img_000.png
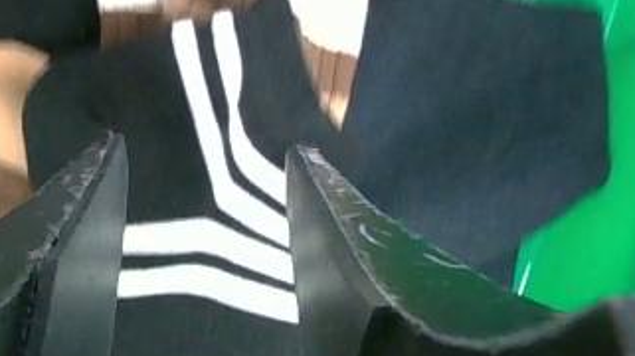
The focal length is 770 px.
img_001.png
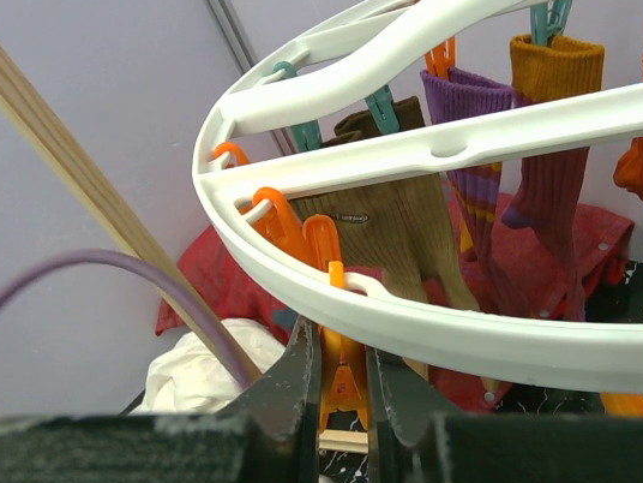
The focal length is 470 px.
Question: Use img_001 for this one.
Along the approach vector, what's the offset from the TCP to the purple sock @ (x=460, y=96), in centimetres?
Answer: 21.7 cm or so.

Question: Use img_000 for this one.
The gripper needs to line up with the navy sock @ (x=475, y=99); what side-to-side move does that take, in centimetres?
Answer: Approximately 7.5 cm to the right.

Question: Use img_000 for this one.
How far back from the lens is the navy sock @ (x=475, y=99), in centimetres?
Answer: About 22.2 cm.

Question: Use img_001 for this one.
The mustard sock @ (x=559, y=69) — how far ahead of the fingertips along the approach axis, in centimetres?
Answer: About 22.9 cm, forward only.

